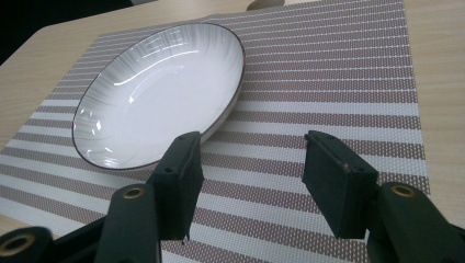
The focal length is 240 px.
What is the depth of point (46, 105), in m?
0.339
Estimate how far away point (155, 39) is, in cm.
28.5
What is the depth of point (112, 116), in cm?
26.1
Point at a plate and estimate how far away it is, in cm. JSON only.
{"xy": [161, 94], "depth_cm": 26.5}
